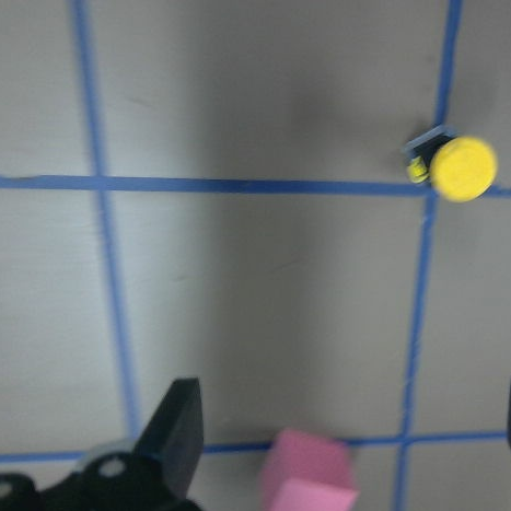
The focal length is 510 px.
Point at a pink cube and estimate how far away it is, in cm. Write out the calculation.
Pixel: (310, 489)
Edges: (262, 477), (352, 477)
Apparent size = 352 − 262 = 90 px
Actual size ≈ 7.4 cm
Distance = focal length × actual size ÷ apparent size = 510 × 7.4 ÷ 90 = 41.9 cm
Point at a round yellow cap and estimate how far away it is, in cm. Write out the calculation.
Pixel: (465, 164)
Edges: (440, 192), (487, 145)
Apparent size = √((487 − 440)² + (192 − 145)²) = 66 px
Actual size ≈ 3.9 cm
Distance = focal length × actual size ÷ apparent size = 510 × 3.9 ÷ 66 = 30.1 cm
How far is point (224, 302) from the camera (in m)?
0.385
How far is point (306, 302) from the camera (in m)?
0.391
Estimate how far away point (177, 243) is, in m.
0.364
